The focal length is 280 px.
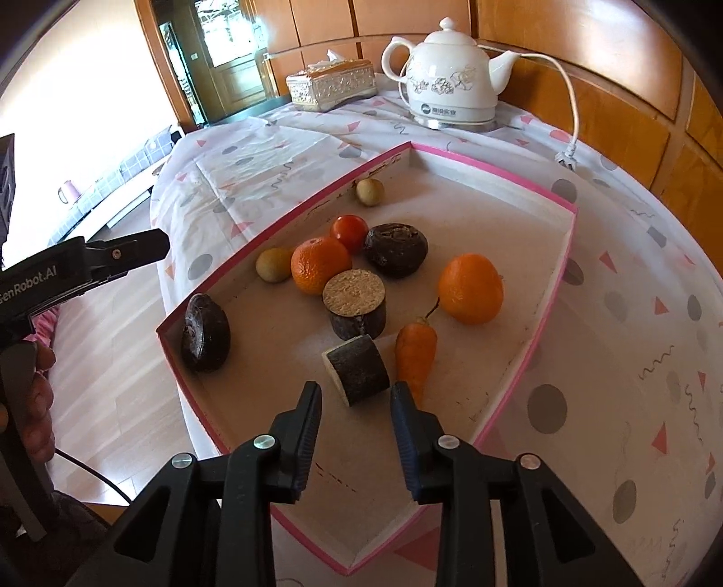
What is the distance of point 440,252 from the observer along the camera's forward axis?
0.646ft

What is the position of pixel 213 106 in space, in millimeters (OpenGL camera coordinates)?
(-2036, 2992, -2773)

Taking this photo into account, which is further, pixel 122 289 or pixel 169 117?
pixel 169 117

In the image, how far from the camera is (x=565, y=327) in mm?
153

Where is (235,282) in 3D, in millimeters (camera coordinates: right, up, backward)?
(-90, 24, -195)

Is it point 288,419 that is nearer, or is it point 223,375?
point 288,419

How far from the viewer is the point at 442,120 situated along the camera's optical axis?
334mm

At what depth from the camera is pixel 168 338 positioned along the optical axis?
0.537ft

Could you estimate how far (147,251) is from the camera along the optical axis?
0.117 m

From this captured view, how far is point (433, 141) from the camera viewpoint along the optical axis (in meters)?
0.290

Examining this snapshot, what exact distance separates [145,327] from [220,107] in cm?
375.6

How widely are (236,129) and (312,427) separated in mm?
697

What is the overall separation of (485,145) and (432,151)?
3.90 inches

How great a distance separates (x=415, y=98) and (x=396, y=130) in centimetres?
8.2

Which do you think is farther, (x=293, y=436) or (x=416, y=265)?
(x=416, y=265)

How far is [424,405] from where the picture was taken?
0.458 ft

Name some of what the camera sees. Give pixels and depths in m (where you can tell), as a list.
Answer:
- shallow pink-edged tray (520, 366): 0.116 m
- white kettle (452, 77)
- taller dark chunk (355, 303): 0.149 m
- small orange carrot (416, 355): 0.138 m
- red tomato (349, 231): 0.189 m

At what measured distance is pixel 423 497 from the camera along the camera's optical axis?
0.063m
